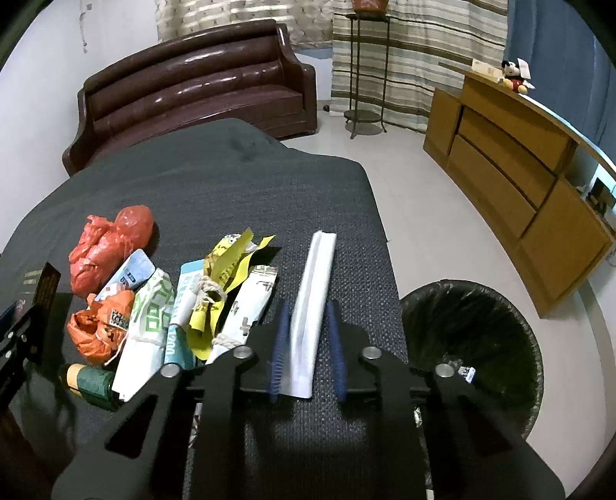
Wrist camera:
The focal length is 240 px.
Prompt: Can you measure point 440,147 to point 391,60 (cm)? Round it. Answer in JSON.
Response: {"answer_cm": 78}

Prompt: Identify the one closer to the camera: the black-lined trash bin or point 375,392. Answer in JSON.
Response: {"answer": "point 375,392"}

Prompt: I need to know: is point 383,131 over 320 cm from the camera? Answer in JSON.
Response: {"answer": false}

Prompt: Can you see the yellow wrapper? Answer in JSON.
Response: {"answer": true}

